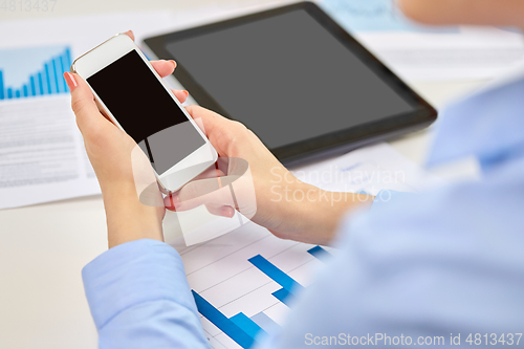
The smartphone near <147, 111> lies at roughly 552 mm from the camera.
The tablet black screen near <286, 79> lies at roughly 674 mm from the camera.
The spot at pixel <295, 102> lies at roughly 653 mm from the camera.
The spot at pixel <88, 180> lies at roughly 599 mm from the camera.
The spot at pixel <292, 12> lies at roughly 756 mm from the camera.
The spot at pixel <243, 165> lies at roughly 555 mm from the camera.
